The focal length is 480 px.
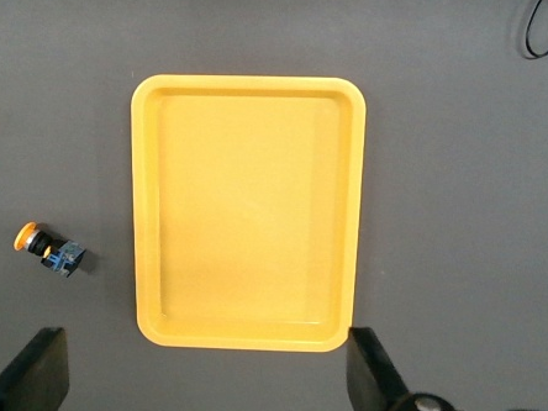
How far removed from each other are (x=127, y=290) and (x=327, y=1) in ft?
1.426

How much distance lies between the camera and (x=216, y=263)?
0.610m

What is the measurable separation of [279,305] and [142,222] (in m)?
0.205

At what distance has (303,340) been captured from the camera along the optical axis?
0.613 meters

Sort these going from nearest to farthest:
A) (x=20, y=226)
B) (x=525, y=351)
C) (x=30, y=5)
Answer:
(x=30, y=5)
(x=20, y=226)
(x=525, y=351)

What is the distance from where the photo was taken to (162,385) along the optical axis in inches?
25.71

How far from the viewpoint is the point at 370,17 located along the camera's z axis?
21.47 inches

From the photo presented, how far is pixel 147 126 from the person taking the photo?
0.544m

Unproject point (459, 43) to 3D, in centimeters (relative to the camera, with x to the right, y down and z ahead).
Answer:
(21.2, -18.6, 55.6)

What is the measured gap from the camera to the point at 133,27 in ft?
1.764

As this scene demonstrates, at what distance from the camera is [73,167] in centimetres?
57.6

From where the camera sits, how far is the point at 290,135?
57.3cm

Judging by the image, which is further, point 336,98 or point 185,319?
point 185,319

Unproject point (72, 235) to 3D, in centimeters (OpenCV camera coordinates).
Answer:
(-26.1, 3.8, 59.8)

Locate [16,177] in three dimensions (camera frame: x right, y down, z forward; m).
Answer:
(-0.327, -0.036, 0.577)

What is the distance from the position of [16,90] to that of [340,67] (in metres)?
0.393

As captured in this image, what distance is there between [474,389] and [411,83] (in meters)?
0.409

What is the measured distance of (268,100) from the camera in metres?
0.562

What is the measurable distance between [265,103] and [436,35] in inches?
8.22

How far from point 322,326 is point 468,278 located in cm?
19.2

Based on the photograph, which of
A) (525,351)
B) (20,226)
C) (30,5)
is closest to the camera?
(30,5)

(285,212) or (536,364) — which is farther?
(536,364)

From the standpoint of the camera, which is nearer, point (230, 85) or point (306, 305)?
point (230, 85)
